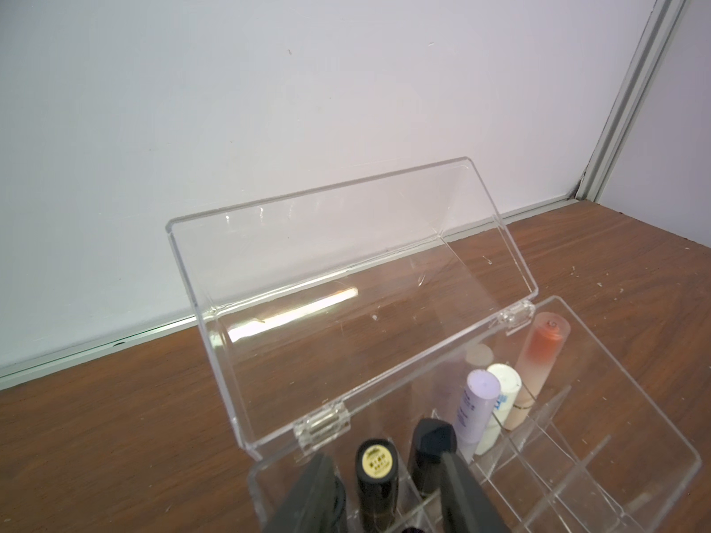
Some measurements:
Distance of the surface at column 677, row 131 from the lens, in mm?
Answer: About 421 millimeters
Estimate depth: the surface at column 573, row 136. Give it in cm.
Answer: About 46.2 centimeters
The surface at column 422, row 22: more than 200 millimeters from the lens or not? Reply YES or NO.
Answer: YES
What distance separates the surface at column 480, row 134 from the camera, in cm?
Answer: About 38.9 centimeters
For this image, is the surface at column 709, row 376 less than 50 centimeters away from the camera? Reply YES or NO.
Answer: YES
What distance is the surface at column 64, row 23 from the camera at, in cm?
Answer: About 21.5 centimeters
